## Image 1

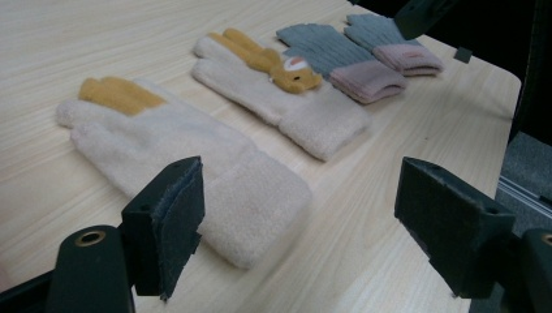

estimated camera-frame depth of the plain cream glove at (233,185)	177mm
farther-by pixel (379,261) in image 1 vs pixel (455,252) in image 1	106mm
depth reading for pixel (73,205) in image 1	172mm
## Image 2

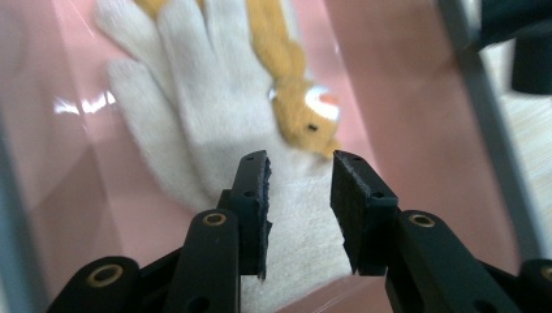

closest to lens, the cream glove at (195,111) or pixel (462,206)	the cream glove at (195,111)
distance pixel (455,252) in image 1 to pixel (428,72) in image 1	336mm
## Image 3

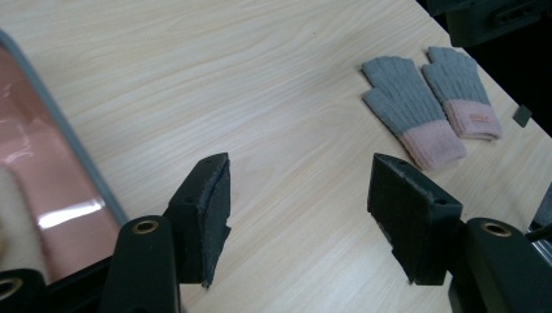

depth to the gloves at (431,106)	355mm
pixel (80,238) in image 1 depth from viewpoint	63mm
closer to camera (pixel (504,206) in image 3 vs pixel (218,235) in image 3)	pixel (218,235) in image 3
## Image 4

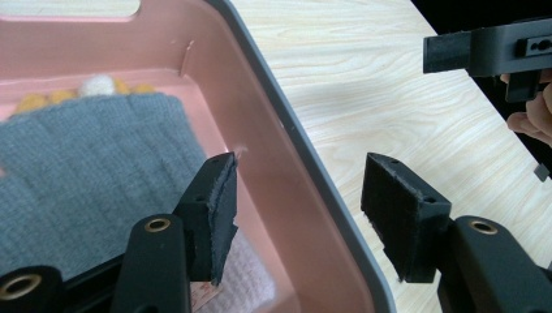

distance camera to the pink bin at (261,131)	205mm
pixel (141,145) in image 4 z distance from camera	158mm
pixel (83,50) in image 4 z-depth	206mm
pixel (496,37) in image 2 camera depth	118mm
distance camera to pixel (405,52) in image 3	404mm
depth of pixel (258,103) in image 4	199mm
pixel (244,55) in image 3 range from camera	312mm
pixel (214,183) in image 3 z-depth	82mm
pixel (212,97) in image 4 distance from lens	248mm
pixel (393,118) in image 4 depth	380mm
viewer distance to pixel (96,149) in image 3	226mm
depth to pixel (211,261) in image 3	79mm
